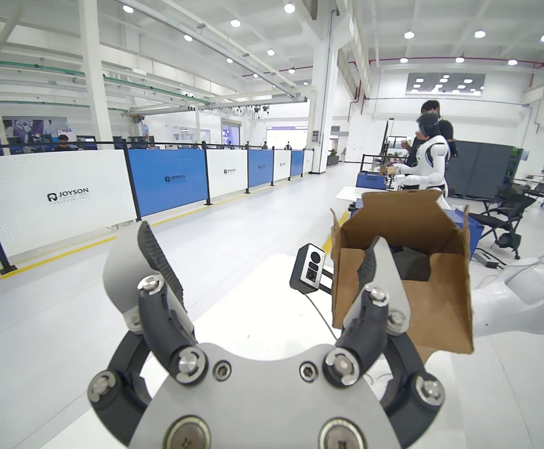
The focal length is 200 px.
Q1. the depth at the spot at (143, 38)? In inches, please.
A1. ~166.1 inches

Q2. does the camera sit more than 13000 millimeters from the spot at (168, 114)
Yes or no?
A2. no

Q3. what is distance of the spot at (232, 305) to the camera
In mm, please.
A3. ~598 millimeters

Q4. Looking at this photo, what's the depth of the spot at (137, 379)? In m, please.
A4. ~0.071 meters

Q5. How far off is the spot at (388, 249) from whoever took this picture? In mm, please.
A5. ~108 millimeters

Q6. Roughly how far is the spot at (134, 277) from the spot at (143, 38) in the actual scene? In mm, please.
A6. ~6553 millimeters

